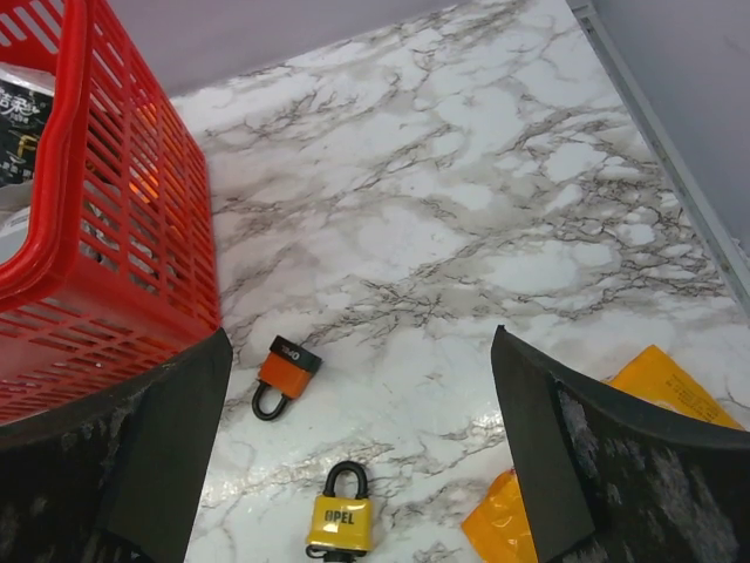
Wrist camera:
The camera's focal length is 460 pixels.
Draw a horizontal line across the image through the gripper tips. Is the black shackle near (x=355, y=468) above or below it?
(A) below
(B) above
(A)

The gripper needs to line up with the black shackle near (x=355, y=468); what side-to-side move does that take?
Left 1.1 cm.

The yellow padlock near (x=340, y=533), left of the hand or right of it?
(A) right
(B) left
(B)

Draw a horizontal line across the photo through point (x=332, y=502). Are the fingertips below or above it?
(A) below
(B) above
(B)

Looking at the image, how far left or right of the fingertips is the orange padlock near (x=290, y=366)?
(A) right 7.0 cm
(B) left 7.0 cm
(B)

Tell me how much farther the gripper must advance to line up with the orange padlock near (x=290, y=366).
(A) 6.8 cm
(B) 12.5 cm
(B)

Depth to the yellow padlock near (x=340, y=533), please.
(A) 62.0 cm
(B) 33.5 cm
(B)

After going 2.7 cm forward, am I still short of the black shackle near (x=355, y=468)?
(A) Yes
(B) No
(A)

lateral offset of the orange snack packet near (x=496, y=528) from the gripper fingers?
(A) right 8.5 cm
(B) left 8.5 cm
(A)

